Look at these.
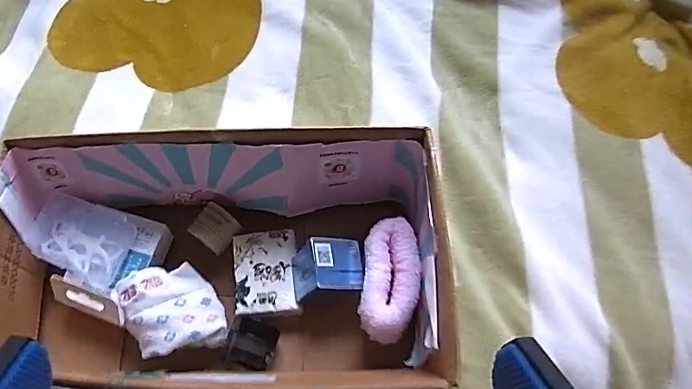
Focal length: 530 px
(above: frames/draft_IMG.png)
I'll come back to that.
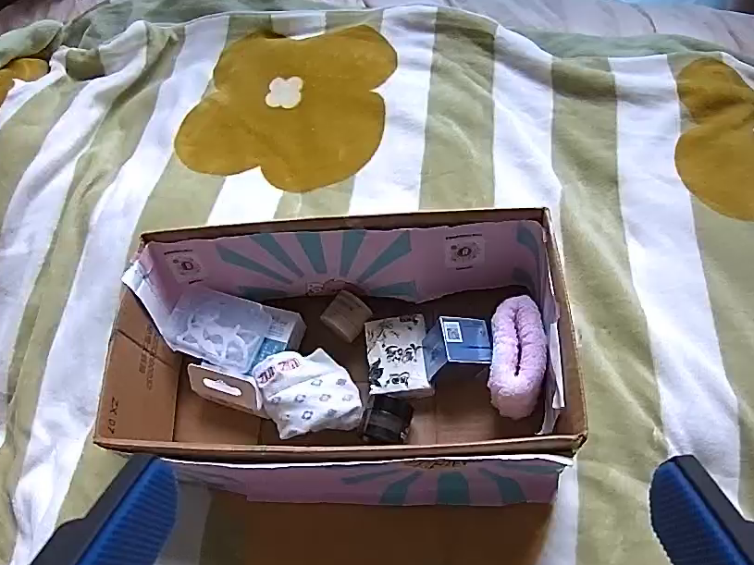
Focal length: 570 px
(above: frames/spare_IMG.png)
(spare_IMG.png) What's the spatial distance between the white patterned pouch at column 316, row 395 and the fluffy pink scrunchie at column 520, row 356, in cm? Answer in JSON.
{"value_cm": 14.7}
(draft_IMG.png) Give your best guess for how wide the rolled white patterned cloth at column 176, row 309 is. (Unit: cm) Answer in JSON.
{"value_cm": 7.1}
